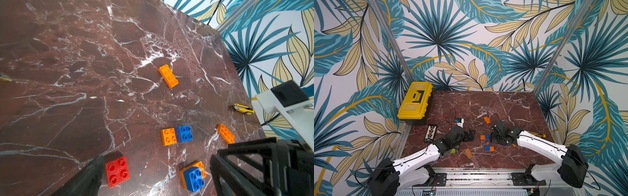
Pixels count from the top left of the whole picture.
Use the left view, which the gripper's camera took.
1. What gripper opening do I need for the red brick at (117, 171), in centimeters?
3.2 cm
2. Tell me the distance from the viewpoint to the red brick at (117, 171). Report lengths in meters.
0.171 m
